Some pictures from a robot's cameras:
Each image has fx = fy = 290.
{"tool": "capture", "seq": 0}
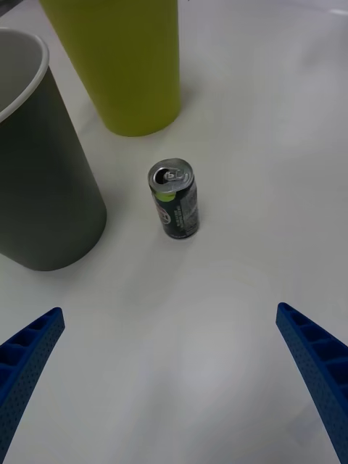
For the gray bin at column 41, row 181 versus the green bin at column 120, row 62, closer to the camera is the gray bin.
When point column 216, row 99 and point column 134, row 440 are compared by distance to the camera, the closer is point column 134, row 440.
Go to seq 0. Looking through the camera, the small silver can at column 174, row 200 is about 0.319 meters away.
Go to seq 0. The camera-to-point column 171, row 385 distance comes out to 0.306 meters.
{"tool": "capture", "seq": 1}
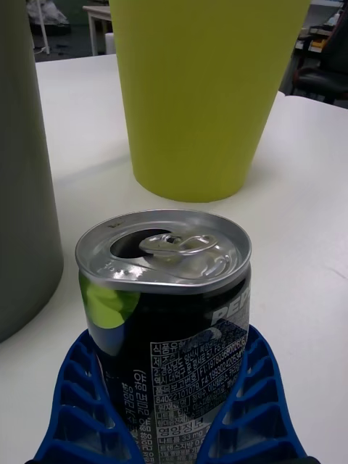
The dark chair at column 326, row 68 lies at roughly 2.158 meters from the camera.
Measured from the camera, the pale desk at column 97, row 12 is 2.513 meters away.
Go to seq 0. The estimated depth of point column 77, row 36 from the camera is 0.370 meters.
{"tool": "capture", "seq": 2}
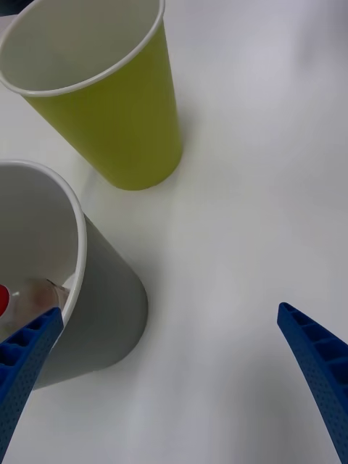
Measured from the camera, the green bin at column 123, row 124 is 0.341 meters away.
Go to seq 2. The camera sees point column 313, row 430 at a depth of 0.312 meters.
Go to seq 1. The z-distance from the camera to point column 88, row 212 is 0.321 meters.
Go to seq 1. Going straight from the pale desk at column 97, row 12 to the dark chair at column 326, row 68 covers 2.006 meters.
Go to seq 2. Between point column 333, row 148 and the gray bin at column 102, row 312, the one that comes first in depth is the gray bin at column 102, row 312.
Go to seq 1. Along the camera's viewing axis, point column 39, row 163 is 0.174 meters out.
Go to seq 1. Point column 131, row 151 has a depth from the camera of 0.358 meters.
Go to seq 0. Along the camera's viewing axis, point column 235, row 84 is 0.557 meters out.
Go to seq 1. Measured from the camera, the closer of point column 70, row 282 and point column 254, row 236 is point column 70, row 282.
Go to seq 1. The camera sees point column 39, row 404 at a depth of 0.177 meters.
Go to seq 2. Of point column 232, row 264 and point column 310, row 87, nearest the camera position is point column 232, row 264.
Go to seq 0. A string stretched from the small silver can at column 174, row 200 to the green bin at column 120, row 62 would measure 0.229 meters.
